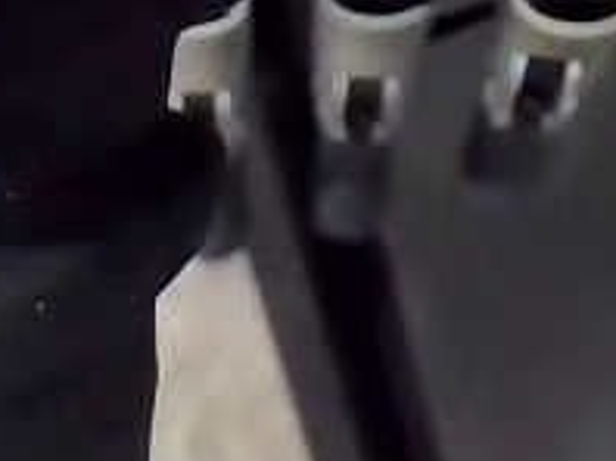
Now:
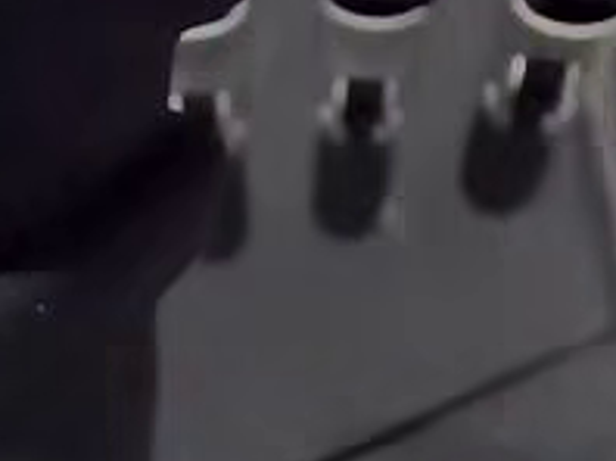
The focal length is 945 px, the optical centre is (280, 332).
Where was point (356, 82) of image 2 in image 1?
on the gripper
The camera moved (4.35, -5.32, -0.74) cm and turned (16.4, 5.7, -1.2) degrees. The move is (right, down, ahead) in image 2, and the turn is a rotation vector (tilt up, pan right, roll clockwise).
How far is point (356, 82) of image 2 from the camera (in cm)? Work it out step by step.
Same point in image 1: it moves with the camera, so can't triangulate
Estimated depth ≈ 16.8 cm
